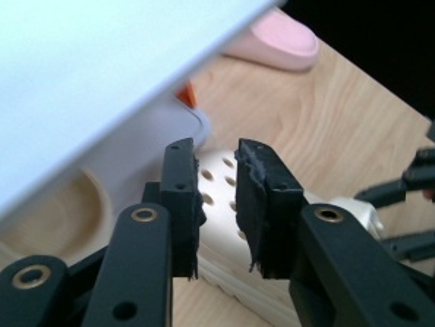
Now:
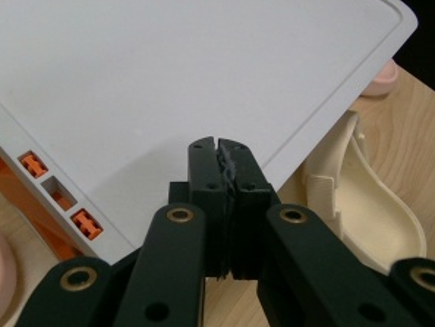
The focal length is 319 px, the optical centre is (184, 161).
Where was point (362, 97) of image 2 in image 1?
[283, 72]
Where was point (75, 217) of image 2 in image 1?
moved
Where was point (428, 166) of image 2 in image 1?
[345, 136]
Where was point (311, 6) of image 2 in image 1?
out of view
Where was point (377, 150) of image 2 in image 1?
[297, 122]
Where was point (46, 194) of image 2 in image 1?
moved
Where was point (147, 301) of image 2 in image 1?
on the gripper
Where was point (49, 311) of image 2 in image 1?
on the gripper
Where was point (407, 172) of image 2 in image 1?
[326, 142]
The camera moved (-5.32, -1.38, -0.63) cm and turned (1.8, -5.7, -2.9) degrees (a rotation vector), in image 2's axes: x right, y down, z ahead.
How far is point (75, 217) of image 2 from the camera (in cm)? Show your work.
Same point in image 1: it moved, so can't triangulate
Depth ≈ 8.4 cm
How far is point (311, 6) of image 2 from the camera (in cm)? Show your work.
Same point in image 1: out of view, so can't triangulate
Depth ≈ 18.6 cm
